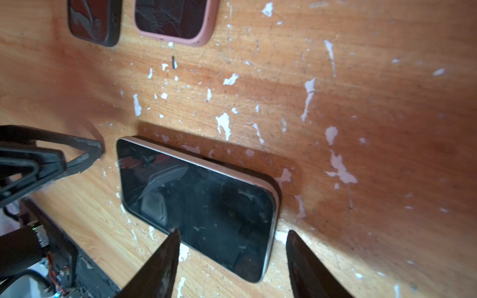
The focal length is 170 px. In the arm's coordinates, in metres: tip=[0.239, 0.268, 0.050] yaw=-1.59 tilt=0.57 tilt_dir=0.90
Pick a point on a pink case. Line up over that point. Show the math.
Pink case: pixel (199, 40)
Going straight down, the gripper lands at: (242, 223)
Gap right in the image ≈ -0.035 m
Gap up in the image ≈ 0.113 m
Image right, in the arm's axes = (cos(yaw), sin(yaw)) = (cos(-1.59), sin(-1.59)) = (-0.019, -1.000)
Image up, in the arm's axes = (-sin(yaw), cos(yaw)) = (1.000, -0.019)
Move = gap right × image right + gap up × image up = -0.035 × (-0.019, -1.000) + 0.113 × (1.000, -0.019) = (0.114, 0.033) m
Goal = tip + move = (0.239, 0.268) + (0.114, 0.033) = (0.353, 0.301) m
Distance to move = √(0.114² + 0.033²) = 0.119 m
Already lined up (within 0.02 m)? 0.119 ≥ 0.02, so no
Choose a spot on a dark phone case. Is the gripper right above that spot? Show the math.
Dark phone case: pixel (93, 16)
Going straight down, the gripper lands at: (242, 223)
Gap right in the image ≈ -0.154 m
Gap up in the image ≈ 0.153 m
Image right, in the arm's axes = (cos(yaw), sin(yaw)) = (cos(-1.59), sin(-1.59)) = (-0.019, -1.000)
Image up, in the arm's axes = (-sin(yaw), cos(yaw)) = (1.000, -0.019)
Move = gap right × image right + gap up × image up = -0.154 × (-0.019, -1.000) + 0.153 × (1.000, -0.019) = (0.156, 0.151) m
Goal = tip + move = (0.239, 0.268) + (0.156, 0.151) = (0.395, 0.419) m
Distance to move = √(0.156² + 0.151²) = 0.217 m
Lined up (within 0.02 m)? 0.217 ≥ 0.02, so no
